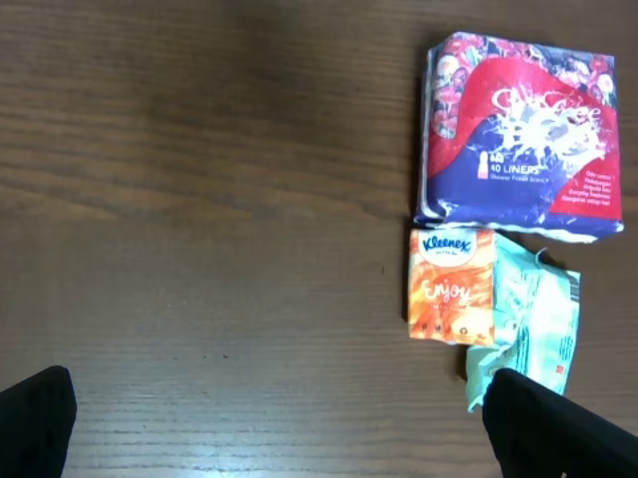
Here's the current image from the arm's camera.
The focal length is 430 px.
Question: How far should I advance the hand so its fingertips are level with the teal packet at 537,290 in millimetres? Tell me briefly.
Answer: 172 mm.

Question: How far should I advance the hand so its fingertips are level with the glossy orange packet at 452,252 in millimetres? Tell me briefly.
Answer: 178 mm.

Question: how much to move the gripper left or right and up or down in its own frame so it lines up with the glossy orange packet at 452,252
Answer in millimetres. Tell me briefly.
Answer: Move the gripper 114 mm right and 59 mm down.

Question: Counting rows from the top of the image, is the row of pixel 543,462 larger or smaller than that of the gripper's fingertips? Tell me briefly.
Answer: The row number is larger for pixel 543,462.

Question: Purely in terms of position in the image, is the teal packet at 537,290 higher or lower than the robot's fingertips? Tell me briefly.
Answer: In the image, the teal packet at 537,290 appears higher than the robot's fingertips.

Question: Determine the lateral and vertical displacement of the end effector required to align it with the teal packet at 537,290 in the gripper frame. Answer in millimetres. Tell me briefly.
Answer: The gripper should go 174 mm right and 83 mm down.

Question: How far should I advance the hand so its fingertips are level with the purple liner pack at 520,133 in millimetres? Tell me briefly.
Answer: 196 mm.

